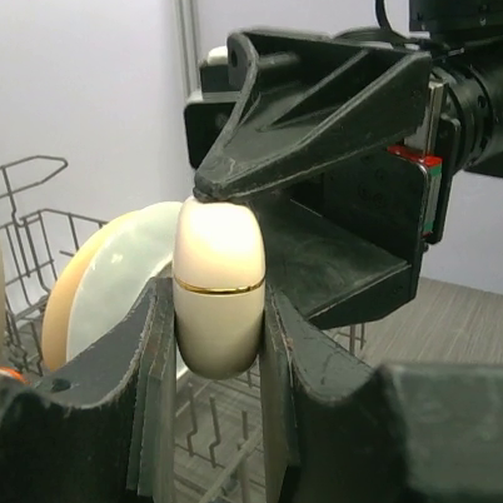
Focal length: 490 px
Query: Could you tell me the width of the charging case near (219, 275)? Report lengths in inches. Digits only.
Result: 0.9
Query: Let me know the length of the charging case near (219, 275). Report lengths in inches. Digits only.
Result: 1.7
